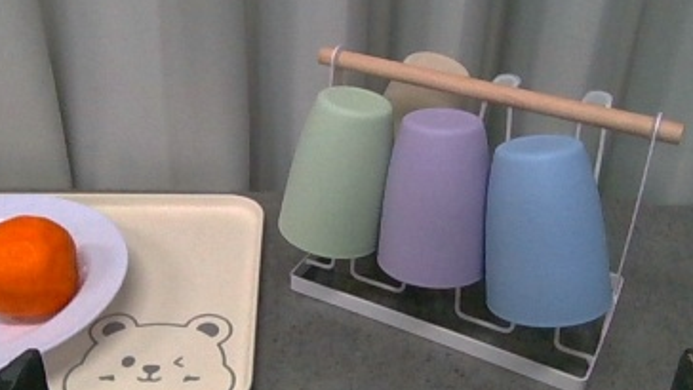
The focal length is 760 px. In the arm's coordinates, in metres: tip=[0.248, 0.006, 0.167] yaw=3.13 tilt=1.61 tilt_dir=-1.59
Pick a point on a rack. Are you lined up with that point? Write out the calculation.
Rack: at (503, 90)
Spot straight below the gripper: below the picture
Offset right in the picture ≈ 0.138 m
Offset up in the picture ≈ 0.406 m
Picture right, in the arm's axes = (cos(yaw), sin(yaw)) = (cos(3.13), sin(3.13)) = (-1.000, 0.012)
Picture up, in the arm's axes = (-sin(yaw), cos(yaw)) = (-0.012, -1.000)
Move = offset right × picture right + offset up × picture up = 0.138 × (-1.000, 0.012) + 0.406 × (-0.012, -1.000) = (-0.143, -0.404) m
New position = tip + move = (0.248, 0.006) + (-0.143, -0.404) = (0.105, -0.398) m
Length of the move = √((-0.143)² + (-0.404)²) = 0.429 m
Lined up (within 0.02 m)? 0.429 ≥ 0.02, so no
